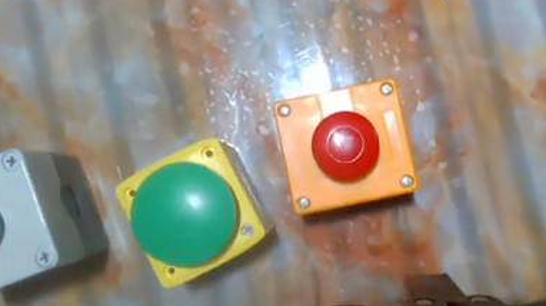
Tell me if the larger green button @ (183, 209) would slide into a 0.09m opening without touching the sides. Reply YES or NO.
YES
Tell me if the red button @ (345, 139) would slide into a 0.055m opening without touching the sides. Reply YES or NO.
YES
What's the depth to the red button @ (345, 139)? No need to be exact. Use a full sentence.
The range from the camera to the red button @ (345, 139) is 0.38m.
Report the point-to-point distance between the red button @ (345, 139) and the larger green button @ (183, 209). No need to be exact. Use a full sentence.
The real-world distance between the red button @ (345, 139) and the larger green button @ (183, 209) is approximately 0.10m.
